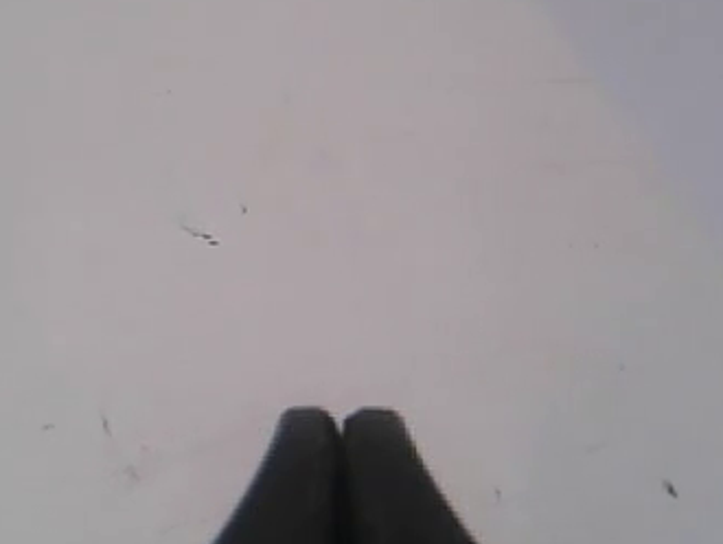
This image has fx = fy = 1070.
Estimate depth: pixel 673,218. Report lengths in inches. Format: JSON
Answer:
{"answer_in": 12.8}
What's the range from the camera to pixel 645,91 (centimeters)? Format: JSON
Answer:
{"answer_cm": 36.8}
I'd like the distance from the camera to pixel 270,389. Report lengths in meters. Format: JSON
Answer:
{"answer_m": 0.284}
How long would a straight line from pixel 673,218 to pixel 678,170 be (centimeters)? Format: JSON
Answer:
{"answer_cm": 2.2}
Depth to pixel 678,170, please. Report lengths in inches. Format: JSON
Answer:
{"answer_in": 13.4}
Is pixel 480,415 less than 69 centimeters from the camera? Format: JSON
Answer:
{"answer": true}
